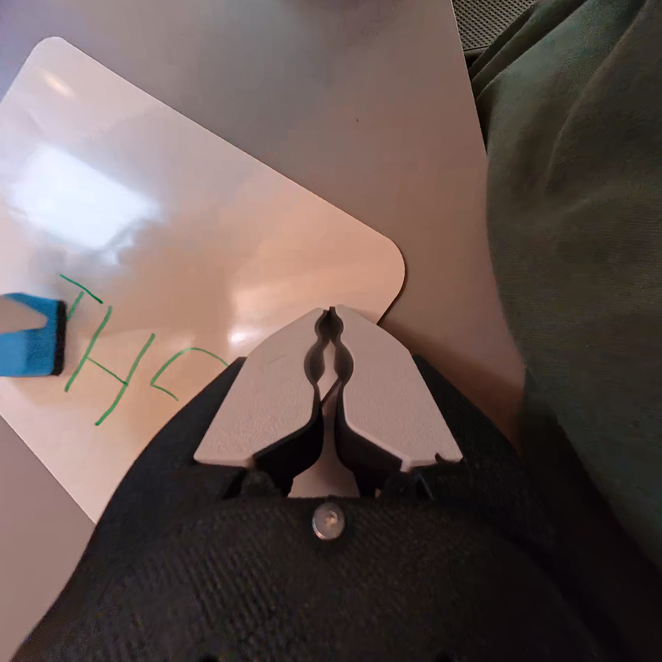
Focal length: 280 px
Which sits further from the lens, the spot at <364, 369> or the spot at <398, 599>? the spot at <364, 369>
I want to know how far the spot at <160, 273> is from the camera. 17.1 cm
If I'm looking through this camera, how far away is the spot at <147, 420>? 16.5 cm
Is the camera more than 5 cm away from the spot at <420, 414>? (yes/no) yes
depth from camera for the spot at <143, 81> 18.4 cm
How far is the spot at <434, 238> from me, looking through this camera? 14.2 cm
